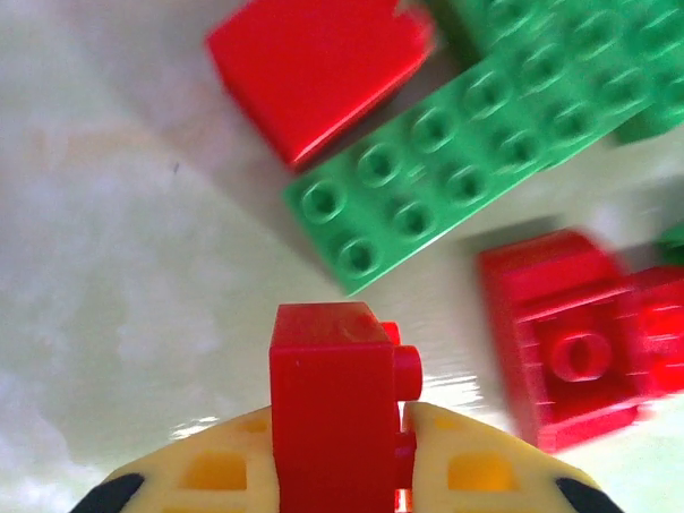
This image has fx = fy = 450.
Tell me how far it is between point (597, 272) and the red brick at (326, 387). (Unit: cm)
9.1
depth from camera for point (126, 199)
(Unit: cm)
12.2
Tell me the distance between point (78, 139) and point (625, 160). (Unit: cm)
16.2
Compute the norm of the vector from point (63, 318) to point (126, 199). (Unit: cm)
3.7
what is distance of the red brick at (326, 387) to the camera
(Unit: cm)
6.6
